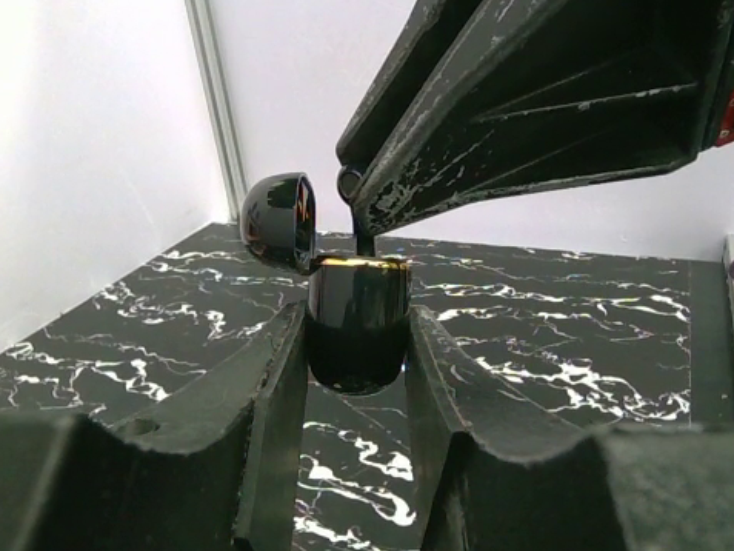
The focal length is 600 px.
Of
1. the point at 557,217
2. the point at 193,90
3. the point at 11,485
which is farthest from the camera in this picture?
the point at 193,90

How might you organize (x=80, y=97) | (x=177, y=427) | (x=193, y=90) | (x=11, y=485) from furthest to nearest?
(x=193, y=90)
(x=80, y=97)
(x=177, y=427)
(x=11, y=485)

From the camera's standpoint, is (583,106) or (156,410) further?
(583,106)

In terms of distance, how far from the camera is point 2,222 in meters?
0.67

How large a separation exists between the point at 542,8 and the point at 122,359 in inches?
24.99

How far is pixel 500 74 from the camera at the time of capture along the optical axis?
0.12m

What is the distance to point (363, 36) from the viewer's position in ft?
2.64

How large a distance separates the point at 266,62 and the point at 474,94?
0.83m

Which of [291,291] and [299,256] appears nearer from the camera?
[299,256]

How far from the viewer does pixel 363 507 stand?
0.44m

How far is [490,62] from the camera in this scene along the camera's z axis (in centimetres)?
11.5

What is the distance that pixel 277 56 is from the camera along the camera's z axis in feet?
2.87

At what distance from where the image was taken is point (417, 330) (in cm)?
12.5

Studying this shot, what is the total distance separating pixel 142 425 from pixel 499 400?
49mm

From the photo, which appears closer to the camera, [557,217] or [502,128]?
[502,128]

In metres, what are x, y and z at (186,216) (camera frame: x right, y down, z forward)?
(-0.285, -0.094, 0.942)

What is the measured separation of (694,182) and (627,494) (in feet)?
2.65

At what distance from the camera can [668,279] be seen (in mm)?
666

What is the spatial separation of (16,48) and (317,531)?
0.61 meters

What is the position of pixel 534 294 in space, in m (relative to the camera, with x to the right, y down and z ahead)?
(0.186, 0.021, 0.668)

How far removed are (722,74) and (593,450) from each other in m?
0.11

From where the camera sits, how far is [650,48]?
12.7cm

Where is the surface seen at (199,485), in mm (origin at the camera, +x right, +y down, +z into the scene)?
(-13, 17, 48)
